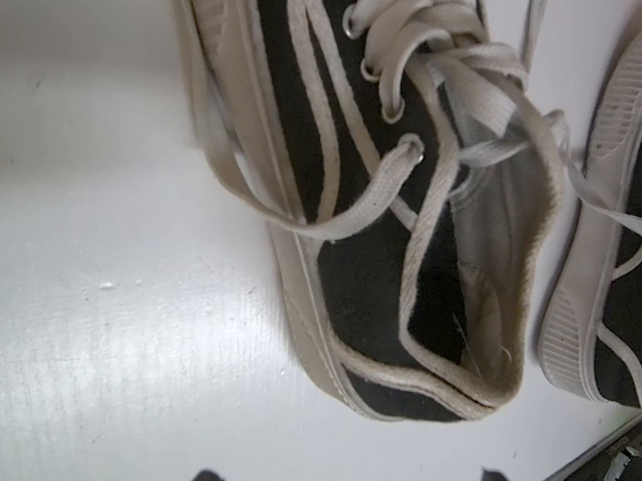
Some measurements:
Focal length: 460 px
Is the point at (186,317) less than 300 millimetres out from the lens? yes
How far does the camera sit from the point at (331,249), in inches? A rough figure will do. 6
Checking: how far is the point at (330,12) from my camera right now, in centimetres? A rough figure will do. 13
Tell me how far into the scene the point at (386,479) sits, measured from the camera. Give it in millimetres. 275
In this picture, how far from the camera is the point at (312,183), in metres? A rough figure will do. 0.14
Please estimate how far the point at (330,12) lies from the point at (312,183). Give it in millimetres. 46
